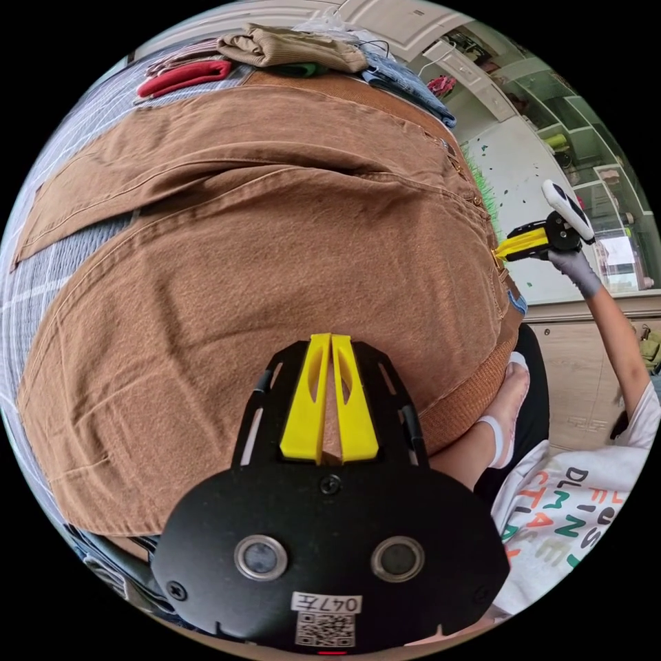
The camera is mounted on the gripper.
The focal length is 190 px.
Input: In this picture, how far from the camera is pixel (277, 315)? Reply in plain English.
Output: Looks like 12.0 inches.
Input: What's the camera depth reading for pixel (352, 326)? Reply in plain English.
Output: Its depth is about 13.8 inches.
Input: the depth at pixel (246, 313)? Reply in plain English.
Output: Looks like 11.3 inches.
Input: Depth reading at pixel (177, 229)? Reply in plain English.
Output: I'd say 9.5 inches.
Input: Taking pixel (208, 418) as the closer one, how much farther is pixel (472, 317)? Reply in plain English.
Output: Pixel (472, 317) sits 8.5 inches further back.
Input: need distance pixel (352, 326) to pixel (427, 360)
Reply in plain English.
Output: It's about 8.0 inches.
